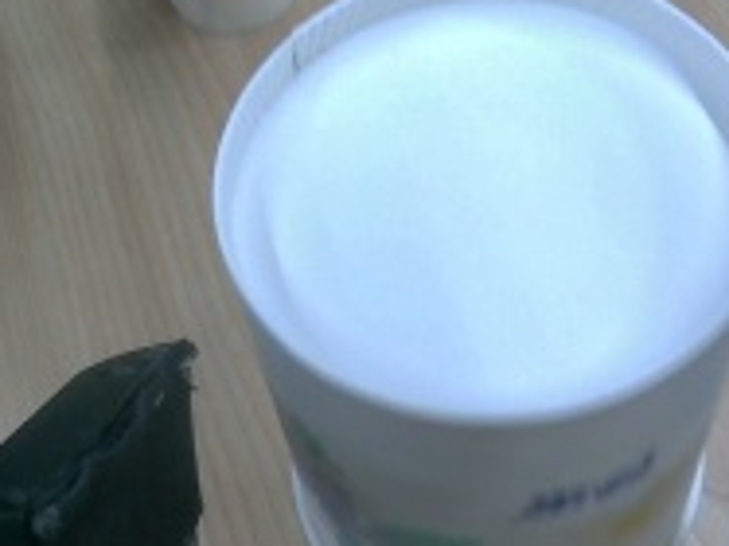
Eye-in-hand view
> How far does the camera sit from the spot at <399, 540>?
4.0 inches
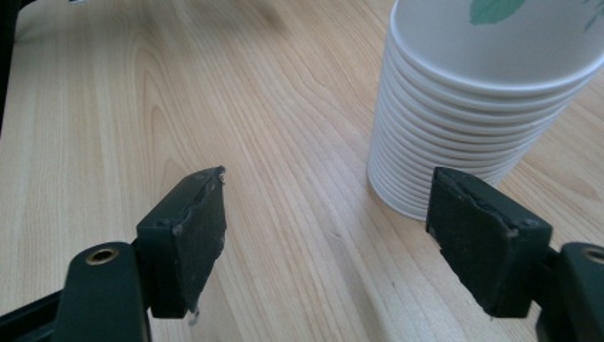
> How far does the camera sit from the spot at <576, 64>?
3.5 inches
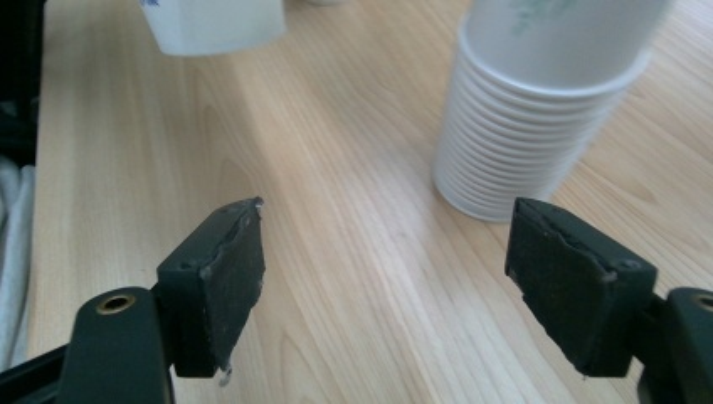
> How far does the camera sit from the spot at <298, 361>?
7.0 inches
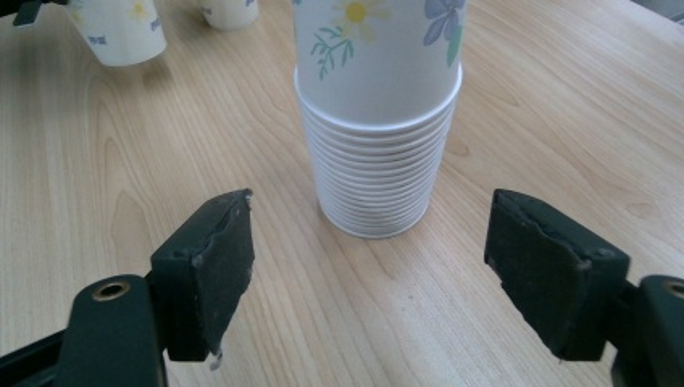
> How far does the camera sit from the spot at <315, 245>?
8.4 inches
